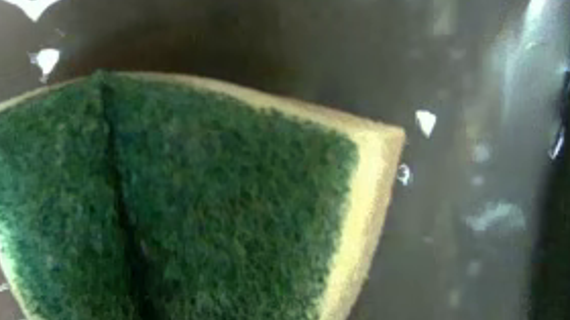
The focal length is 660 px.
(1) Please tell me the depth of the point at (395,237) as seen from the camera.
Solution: About 135mm.
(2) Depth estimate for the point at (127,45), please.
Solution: It's 118mm away.
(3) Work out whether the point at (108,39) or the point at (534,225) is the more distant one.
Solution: That would be the point at (534,225).
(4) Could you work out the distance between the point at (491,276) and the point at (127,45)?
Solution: I get 85mm.
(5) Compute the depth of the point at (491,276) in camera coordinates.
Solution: That's 140mm.
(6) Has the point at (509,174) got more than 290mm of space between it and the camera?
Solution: no
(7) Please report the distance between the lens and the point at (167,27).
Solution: It's about 119mm away.
